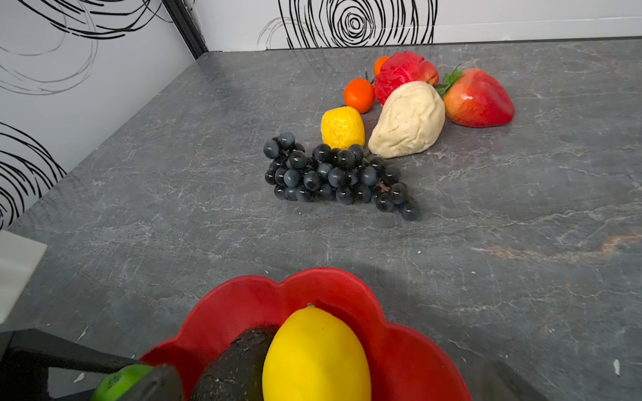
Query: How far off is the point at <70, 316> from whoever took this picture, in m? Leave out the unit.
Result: 0.368
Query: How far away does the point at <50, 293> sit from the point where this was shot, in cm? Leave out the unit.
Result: 40.3
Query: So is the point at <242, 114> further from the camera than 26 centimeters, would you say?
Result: yes
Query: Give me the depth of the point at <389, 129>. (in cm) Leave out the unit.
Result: 34.1
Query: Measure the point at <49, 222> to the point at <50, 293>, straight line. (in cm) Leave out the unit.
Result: 15.1
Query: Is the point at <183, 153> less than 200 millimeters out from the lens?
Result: no
